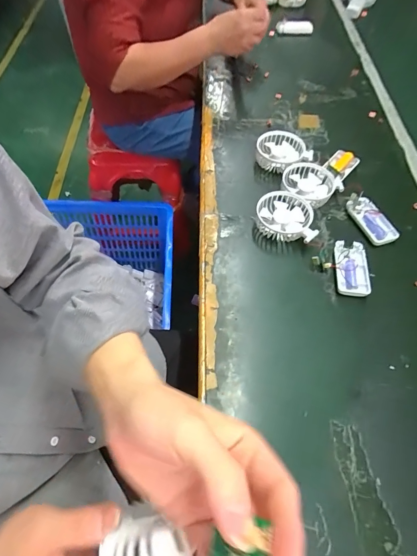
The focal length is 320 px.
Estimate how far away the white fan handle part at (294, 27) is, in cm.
84.7
